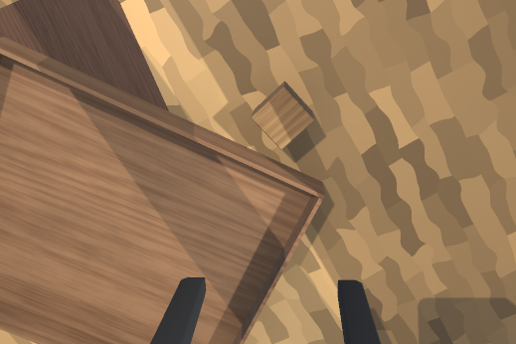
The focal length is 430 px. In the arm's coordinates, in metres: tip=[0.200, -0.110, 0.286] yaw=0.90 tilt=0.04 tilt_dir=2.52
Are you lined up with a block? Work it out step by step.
Block: at (282, 115)
Where the gripper would land: (286, 111)
Error right in the picture ≈ -0.003 m
Error up in the picture ≈ -0.004 m
Picture right, in the arm's axes = (cos(yaw), sin(yaw)) = (cos(0.90), sin(0.90)) = (0.622, 0.783)
Picture up, in the arm's axes = (-sin(yaw), cos(yaw)) = (-0.783, 0.622)
Move = error right * picture right + error up * picture up = -0.003 * (0.622, 0.783) + (-0.004) * (-0.783, 0.622) = (0.001, -0.005) m
Goal = tip + move = (0.200, -0.110) + (0.001, -0.005) = (0.201, -0.115) m
Length of the move = sqrt(0.001^2 + (-0.005)^2) = 0.005 m
Lined up (within 0.02 m)? 0.005 < 0.02, so yes
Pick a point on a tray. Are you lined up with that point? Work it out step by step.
Tray: at (109, 209)
Where the gripper would land: (286, 111)
Error right in the picture ≈ -0.173 m
Error up in the picture ≈ -0.104 m
Picture right, in the arm's axes = (cos(yaw), sin(yaw)) = (cos(0.90), sin(0.90)) = (0.622, 0.783)
Picture up, in the arm's axes = (-sin(yaw), cos(yaw)) = (-0.783, 0.622)
Move = error right * picture right + error up * picture up = -0.173 * (0.622, 0.783) + (-0.104) * (-0.783, 0.622) = (-0.026, -0.200) m
Goal = tip + move = (0.200, -0.110) + (-0.026, -0.200) = (0.174, -0.310) m
Length of the move = sqrt((-0.026)^2 + (-0.200)^2) = 0.202 m
Lined up (within 0.02 m)? 0.202 >= 0.02, so no
